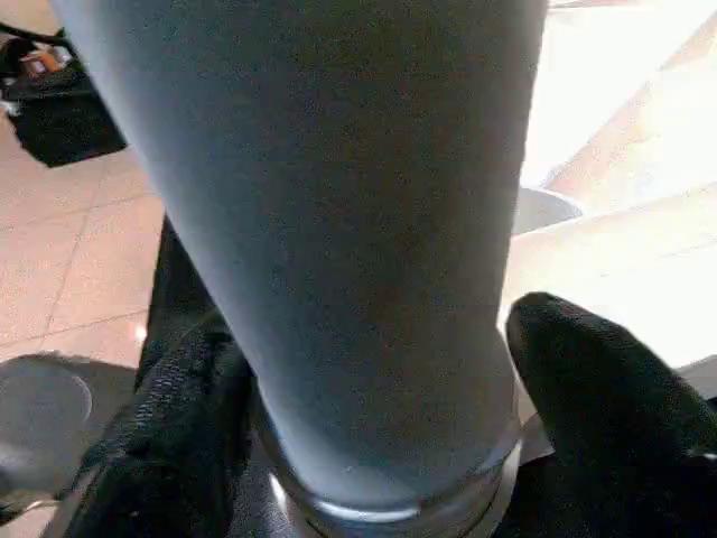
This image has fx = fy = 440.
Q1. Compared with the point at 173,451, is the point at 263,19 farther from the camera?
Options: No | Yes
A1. No

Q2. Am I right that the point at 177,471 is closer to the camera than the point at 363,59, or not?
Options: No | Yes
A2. No

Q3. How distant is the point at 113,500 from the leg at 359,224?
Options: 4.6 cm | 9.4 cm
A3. 4.6 cm

